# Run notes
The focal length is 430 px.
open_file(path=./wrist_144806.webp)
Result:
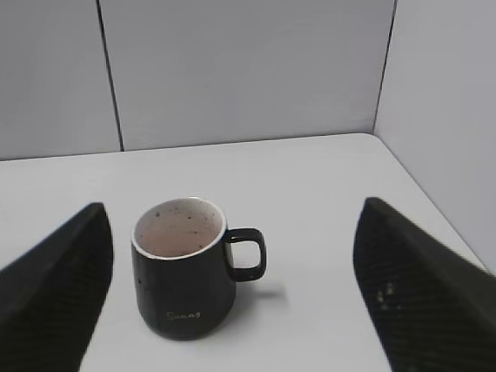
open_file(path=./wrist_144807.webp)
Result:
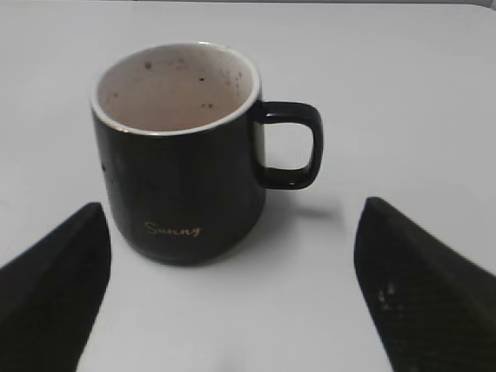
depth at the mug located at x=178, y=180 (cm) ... 18.6
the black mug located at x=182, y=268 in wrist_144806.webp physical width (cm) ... 11.0
